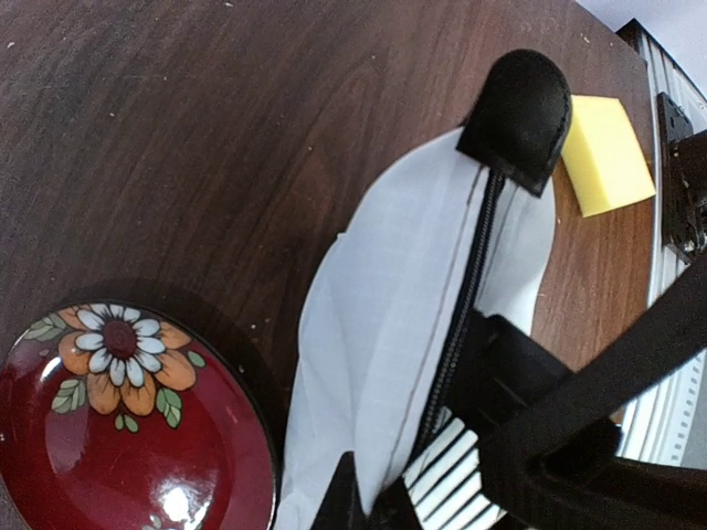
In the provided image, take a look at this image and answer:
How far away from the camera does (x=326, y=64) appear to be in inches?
7.98

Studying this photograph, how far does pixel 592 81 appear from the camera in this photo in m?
0.269

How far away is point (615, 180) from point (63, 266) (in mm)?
345

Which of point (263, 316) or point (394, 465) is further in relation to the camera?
point (263, 316)

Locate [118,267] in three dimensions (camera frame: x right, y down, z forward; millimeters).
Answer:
(-124, -4, 161)

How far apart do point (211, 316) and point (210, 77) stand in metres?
0.137

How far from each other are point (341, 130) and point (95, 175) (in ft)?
0.464

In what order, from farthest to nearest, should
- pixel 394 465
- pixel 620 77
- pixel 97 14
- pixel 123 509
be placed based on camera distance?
pixel 620 77 > pixel 97 14 > pixel 123 509 > pixel 394 465

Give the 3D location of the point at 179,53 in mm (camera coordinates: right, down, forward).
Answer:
(-113, -136, 181)

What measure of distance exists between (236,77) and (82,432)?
0.692 feet

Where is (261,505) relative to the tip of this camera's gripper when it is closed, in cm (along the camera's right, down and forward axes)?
(-4.9, 5.4, 5.4)

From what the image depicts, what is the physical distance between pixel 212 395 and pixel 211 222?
0.085 meters

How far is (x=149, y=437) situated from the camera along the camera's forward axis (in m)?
0.148

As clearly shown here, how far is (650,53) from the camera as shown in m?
0.321

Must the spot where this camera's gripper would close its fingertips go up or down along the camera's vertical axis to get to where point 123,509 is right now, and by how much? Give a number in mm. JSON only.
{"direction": "down", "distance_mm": 67}

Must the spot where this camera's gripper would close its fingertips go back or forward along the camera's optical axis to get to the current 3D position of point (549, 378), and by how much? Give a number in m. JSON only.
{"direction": "back", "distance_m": 0.029}

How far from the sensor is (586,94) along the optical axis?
10.33 inches

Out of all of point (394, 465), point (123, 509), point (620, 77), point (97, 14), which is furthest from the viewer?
point (620, 77)

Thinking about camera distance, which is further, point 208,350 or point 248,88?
point 248,88

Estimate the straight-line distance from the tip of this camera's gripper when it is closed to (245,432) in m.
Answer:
0.083

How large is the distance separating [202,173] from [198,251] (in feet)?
0.136

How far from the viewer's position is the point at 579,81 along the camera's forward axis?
26.3 cm

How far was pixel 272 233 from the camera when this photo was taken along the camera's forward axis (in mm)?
183

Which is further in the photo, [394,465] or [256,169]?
[256,169]

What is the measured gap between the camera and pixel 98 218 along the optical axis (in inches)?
6.32

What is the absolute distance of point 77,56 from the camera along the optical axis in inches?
6.42

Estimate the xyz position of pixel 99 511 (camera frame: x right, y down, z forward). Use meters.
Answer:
(-0.138, 0.123, 0.133)
